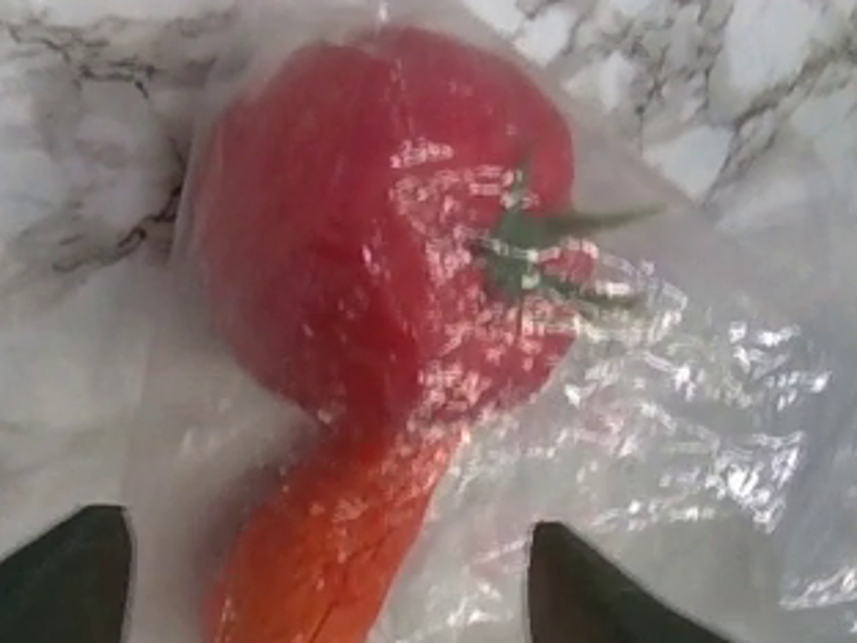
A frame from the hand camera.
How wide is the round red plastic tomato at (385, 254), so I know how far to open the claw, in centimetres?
Approximately 7.0 centimetres.
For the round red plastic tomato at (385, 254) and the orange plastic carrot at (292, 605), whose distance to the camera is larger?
The orange plastic carrot is further away.
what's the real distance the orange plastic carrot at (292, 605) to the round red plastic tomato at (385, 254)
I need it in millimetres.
The distance is about 82 millimetres.
